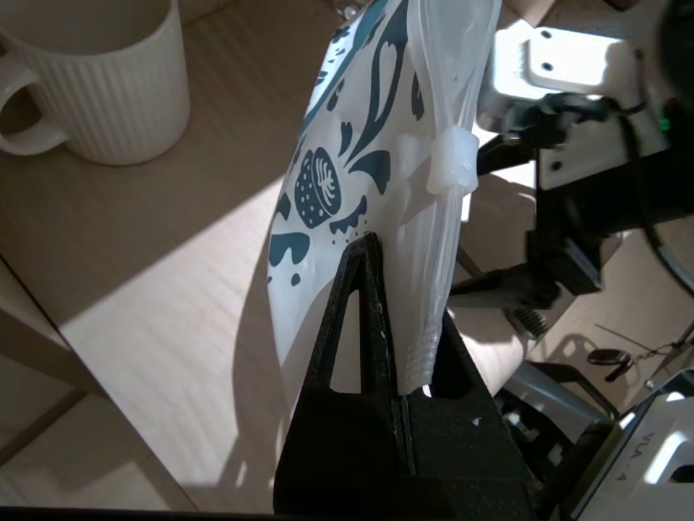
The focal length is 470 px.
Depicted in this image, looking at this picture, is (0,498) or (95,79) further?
(0,498)

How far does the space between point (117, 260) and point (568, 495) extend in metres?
0.482

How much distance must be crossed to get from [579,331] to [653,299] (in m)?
0.270

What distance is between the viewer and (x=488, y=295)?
28.7 cm

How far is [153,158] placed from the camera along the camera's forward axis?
0.308 m

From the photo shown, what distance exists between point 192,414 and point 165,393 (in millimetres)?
19

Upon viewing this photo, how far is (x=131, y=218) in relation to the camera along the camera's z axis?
0.293 meters

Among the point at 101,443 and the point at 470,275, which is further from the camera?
the point at 101,443

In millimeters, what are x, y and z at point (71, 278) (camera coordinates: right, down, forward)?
(-162, 11, 272)

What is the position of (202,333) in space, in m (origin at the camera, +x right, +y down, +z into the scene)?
(-0.086, 0.044, 0.276)

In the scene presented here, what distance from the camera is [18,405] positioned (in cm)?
75.8

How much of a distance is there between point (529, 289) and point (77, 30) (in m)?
0.292

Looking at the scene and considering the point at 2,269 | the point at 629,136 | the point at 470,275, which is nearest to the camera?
the point at 629,136

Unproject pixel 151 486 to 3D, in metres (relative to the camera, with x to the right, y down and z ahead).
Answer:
(-0.382, 0.441, 0.898)

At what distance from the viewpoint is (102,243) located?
0.283 meters

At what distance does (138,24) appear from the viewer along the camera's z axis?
268mm

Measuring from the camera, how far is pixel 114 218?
11.44 inches

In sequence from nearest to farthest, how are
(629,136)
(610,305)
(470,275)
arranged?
(629,136) < (470,275) < (610,305)

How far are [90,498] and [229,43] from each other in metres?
0.897

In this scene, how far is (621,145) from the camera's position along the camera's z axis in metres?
0.223

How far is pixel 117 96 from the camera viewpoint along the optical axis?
25.1 centimetres

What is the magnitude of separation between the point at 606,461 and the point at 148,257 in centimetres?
47.2

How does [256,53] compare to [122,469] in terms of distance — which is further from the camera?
[122,469]
